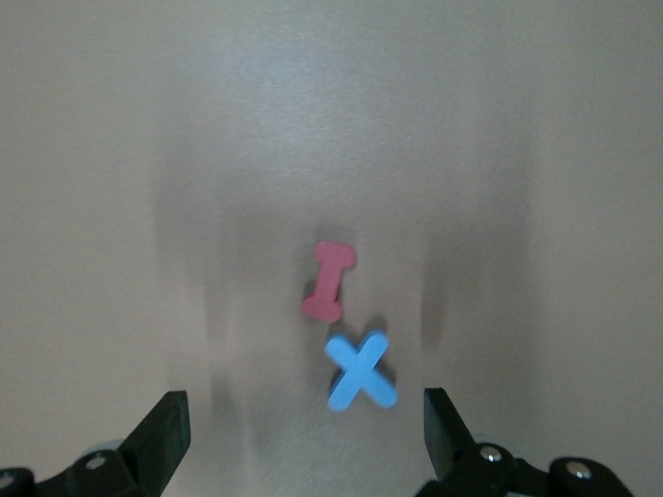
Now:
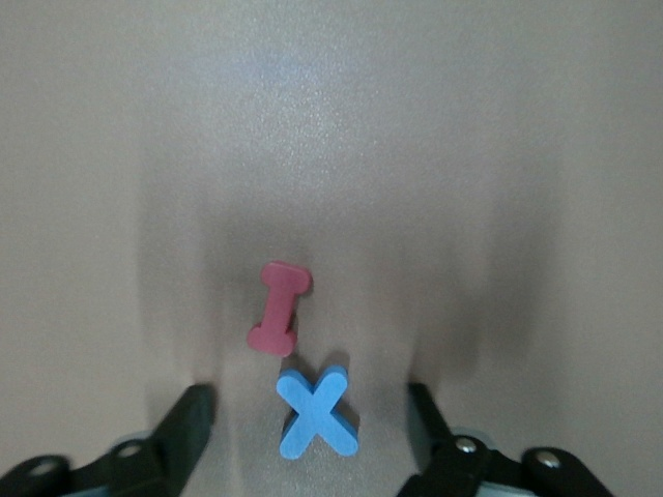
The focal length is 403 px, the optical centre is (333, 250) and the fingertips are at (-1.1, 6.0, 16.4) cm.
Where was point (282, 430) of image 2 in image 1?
[329, 386]
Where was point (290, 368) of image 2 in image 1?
[337, 332]
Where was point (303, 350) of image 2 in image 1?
[348, 317]
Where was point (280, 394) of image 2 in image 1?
[328, 355]
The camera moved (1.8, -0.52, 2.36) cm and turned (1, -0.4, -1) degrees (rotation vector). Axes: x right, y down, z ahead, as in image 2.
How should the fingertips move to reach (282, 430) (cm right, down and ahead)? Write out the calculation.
Match in image 1: (329, 386)
Lens distortion: small
With the camera's turn undone = (329, 386) rotated by (-1, 0.4, 1) degrees = (329, 394)
Shift in x = 329 - 282 = 47 px
Pixels from centre = 329 - 333 = -4 px
Depth = (focal length · move right - pixels from centre · move ahead) / shift = (403 · 1.8 - (-4) · 2.36) / 47 = (725.4 - (-9.44)) / 47 = 734.84 / 47 = 15.6 cm
Right of the camera = (x - centre x) · depth / focal length = (282 - 333) · 15.6 / 403 = -2.0 cm
Down from the camera = (y - centre y) · depth / focal length = (430 - 250) · 15.6 / 403 = 7.0 cm
From the fingertips = (right, down, depth) - fingertips = (-2.0, 7.0, 15.6) - (-1.1, 6.0, 16.4) = (-0.9, 1.0, -0.8) cm
Between the fingers? yes
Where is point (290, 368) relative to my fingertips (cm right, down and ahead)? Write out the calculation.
Match in image 1: (337, 332)
Lens distortion: small
With the camera's turn undone = (337, 332) rotated by (-1, 0.4, 1) degrees = (338, 339)
Shift in x = 338 - 290 = 48 px
Pixels from centre = 338 - 333 = 5 px
Depth = (focal length · move right - pixels from centre · move ahead) / shift = (403 · 1.8 - 5 · 2.36) / 48 = (725.4 - 11.8) / 48 = 713.6 / 48 = 14.9 cm
Right of the camera = (x - centre x) · depth / focal length = (290 - 333) · 14.9 / 403 = -1.6 cm
Down from the camera = (y - centre y) · depth / focal length = (368 - 250) · 14.9 / 403 = 4.4 cm
From the fingertips = (right, down, depth) - fingertips = (-1.6, 4.4, 14.9) - (-1.1, 6.0, 16.4) = (-0.5, -1.6, -1.5) cm
Between the fingers? maybe
